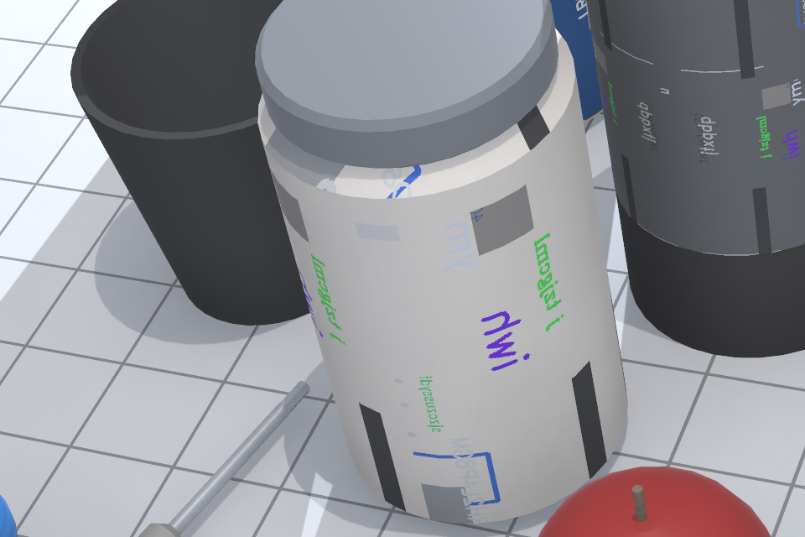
Give me the range from the camera to the jar at (447, 246).
About 0.576 metres.
What's the depth of the point at (744, 243) in this frame?
About 0.650 metres.
How far is the point at (407, 383) from me, looking through this camera?
About 0.611 metres.
At what distance from the camera does the cup at (197, 173) appear?
About 0.671 metres.
What is the depth value of the point at (732, 466)?
About 0.652 metres.
